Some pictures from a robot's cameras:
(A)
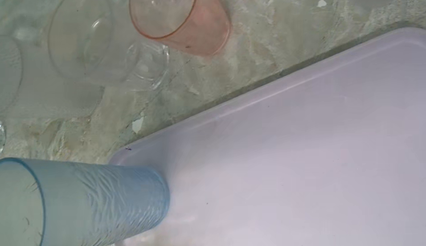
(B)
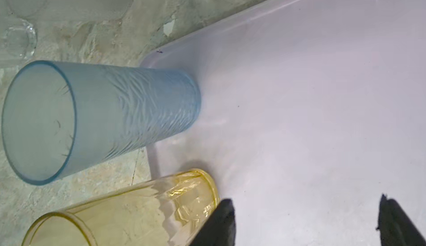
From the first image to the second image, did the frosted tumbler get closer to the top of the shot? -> yes
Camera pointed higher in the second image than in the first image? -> no
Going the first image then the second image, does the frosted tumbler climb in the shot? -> yes
